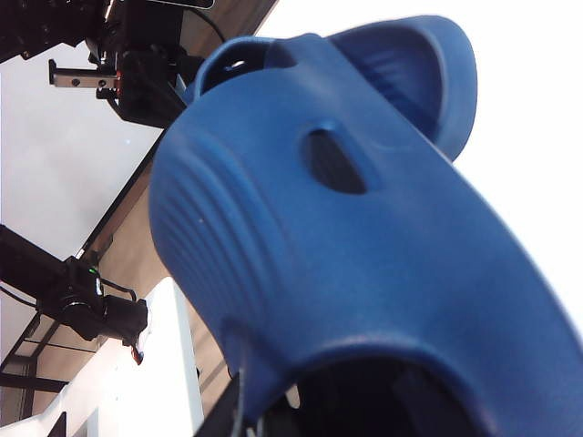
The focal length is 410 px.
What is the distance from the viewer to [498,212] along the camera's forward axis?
0.311 meters

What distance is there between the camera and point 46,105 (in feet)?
3.792

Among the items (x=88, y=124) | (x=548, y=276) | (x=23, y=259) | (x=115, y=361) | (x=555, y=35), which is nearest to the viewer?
(x=548, y=276)

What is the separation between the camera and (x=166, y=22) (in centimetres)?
35.5

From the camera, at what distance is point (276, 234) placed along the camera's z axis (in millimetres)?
97

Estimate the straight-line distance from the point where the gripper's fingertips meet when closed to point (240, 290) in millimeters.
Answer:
20

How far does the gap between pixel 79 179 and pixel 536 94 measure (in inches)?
49.73

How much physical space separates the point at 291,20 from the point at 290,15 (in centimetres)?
2.0

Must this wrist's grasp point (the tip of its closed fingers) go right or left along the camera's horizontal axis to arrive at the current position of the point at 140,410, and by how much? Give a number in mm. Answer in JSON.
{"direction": "left", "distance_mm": 206}

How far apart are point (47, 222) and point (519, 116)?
1.310 meters

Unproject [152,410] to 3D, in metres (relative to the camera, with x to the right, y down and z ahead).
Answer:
(-0.191, 0.256, 0.552)

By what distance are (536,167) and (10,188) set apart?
131.9 cm

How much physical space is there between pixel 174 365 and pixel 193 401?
2.45 inches

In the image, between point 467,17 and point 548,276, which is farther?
point 467,17

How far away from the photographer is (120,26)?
0.350m

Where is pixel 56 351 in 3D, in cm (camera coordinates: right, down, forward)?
(-184.9, 103.5, 319.6)

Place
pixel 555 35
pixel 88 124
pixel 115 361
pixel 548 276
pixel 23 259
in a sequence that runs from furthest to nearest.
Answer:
pixel 88 124
pixel 115 361
pixel 23 259
pixel 555 35
pixel 548 276

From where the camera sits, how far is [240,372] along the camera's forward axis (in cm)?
9.2

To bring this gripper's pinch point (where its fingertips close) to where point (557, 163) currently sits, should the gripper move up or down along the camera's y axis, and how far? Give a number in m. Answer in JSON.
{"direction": "up", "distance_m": 0.075}

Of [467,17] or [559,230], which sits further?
[467,17]

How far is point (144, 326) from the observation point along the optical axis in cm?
65.2

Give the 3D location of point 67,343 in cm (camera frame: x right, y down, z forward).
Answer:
(-169.7, 93.9, 308.7)

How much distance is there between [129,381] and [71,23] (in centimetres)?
49.2

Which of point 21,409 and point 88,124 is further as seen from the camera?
point 21,409

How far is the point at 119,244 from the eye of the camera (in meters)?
3.262

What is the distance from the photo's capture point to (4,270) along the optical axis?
1.818 feet

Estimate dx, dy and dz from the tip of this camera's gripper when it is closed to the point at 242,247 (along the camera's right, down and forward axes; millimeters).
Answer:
(-4, -30, 5)
